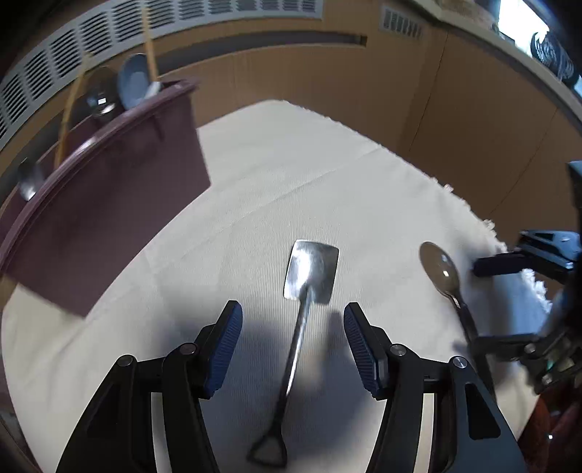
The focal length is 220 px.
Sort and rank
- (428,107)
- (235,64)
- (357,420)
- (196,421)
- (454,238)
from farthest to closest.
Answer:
(428,107) > (235,64) > (454,238) > (357,420) > (196,421)

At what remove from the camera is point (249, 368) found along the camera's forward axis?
0.12 metres

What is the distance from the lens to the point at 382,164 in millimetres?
225

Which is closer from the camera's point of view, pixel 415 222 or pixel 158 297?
pixel 158 297

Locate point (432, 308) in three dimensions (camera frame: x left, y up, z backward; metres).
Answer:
(-0.110, -0.049, -0.145)

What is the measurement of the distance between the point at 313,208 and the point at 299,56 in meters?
0.28

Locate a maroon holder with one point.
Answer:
[108,189]

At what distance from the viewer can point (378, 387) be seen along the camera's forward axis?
0.06 meters

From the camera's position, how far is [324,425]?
0.11m

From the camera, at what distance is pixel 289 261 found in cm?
16.4

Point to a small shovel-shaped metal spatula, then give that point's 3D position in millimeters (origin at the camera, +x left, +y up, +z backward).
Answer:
(305,295), at (-10, -34, -151)

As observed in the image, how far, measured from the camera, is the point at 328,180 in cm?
20.7

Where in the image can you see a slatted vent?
(163, 22)

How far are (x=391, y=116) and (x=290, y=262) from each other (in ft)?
2.38

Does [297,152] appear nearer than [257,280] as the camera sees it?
No

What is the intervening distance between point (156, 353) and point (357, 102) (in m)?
0.60

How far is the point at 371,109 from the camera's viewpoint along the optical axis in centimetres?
51.4

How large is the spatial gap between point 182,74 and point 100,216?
205 mm

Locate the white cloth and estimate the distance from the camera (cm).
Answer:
(276, 174), 21.0 cm

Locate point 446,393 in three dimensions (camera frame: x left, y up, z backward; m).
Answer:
(-0.056, -0.054, -0.053)

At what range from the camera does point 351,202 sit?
0.19 m
